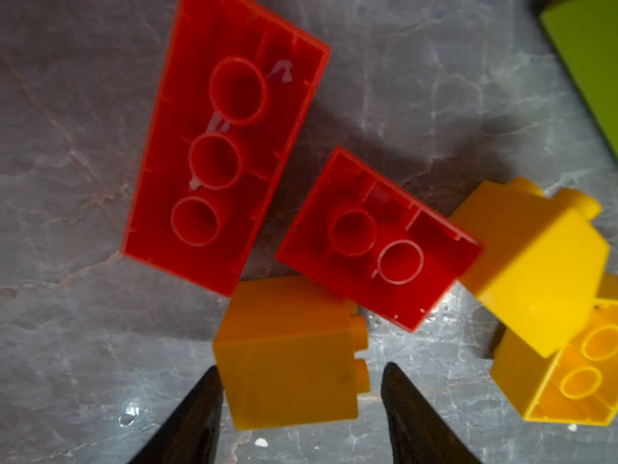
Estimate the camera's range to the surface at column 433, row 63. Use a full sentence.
The scene depth at the surface at column 433, row 63 is 7.8 cm.

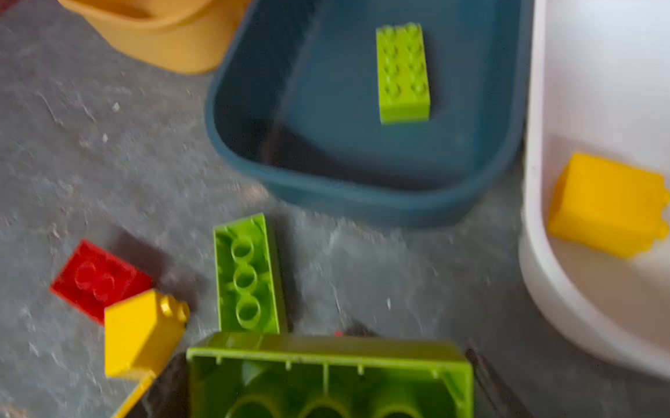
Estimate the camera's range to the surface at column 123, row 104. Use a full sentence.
The scene depth at the surface at column 123, row 104 is 31.3 cm.

